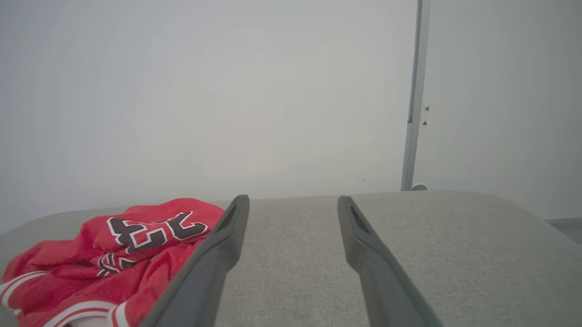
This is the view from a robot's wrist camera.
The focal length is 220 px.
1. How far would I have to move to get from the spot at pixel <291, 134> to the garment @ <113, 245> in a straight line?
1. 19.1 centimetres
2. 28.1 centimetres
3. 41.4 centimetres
3.
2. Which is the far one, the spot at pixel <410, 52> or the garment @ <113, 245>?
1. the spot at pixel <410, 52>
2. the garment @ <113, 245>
1.
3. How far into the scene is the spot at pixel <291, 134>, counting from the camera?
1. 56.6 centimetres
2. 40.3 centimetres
1.
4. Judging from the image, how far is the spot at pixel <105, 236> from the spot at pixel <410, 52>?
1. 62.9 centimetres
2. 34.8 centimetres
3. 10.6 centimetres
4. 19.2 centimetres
1.
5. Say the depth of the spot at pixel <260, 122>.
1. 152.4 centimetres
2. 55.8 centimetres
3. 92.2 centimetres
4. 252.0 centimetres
2.
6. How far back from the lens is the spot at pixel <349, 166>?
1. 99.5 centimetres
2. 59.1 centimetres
2.
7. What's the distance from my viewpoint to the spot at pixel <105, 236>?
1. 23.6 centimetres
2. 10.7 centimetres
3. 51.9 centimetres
1.
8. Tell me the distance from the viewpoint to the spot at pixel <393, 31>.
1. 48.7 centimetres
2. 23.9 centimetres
1.
